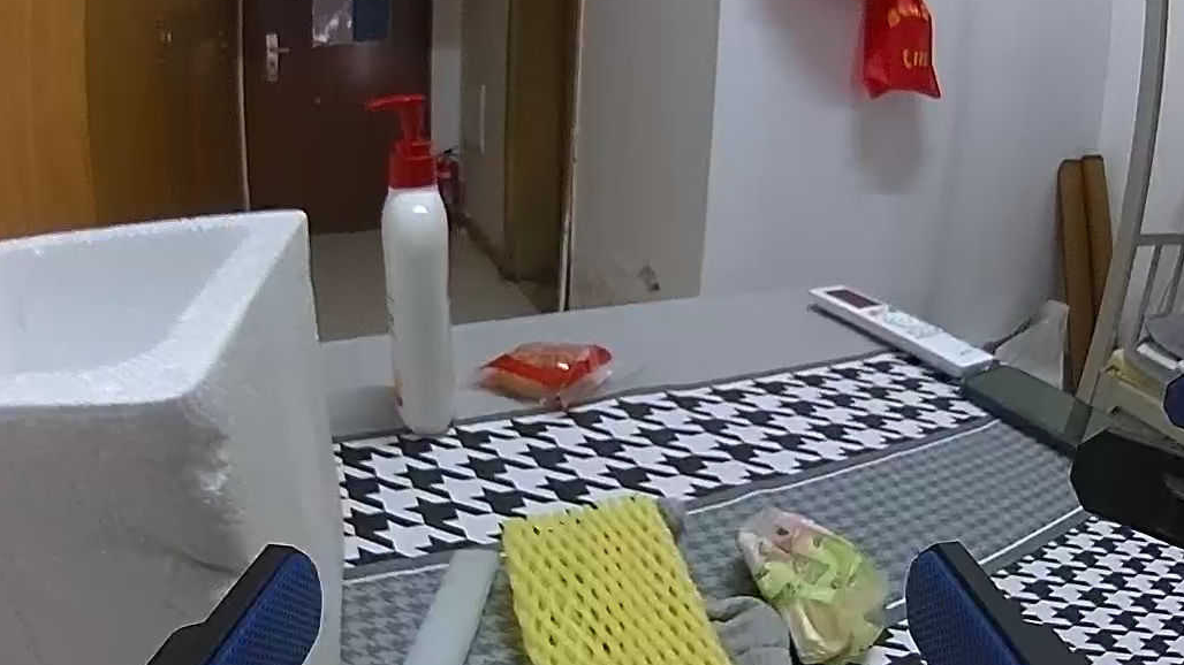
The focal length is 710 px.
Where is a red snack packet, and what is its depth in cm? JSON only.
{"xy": [549, 371], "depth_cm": 46.3}
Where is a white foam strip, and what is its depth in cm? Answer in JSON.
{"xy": [440, 647], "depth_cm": 25.3}
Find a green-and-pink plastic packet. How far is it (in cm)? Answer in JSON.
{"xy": [811, 580], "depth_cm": 27.3}
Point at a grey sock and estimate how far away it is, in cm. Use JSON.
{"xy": [751, 632], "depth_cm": 25.8}
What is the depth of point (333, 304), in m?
2.693
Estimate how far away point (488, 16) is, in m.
2.971
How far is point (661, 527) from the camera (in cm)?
29.4
